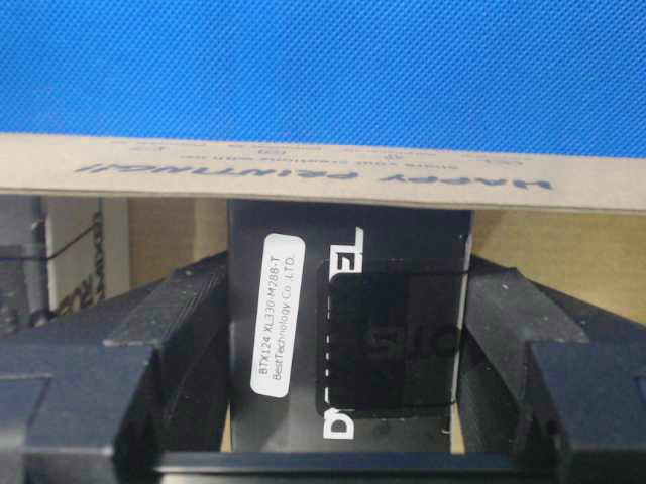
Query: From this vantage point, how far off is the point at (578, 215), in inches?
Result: 7.1
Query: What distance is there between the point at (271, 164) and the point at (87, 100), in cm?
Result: 6.3
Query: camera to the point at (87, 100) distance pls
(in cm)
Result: 17.1
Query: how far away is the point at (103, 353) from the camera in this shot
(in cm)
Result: 8.8
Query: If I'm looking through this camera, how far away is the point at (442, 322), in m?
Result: 0.125
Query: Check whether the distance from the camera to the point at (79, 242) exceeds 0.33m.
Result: no
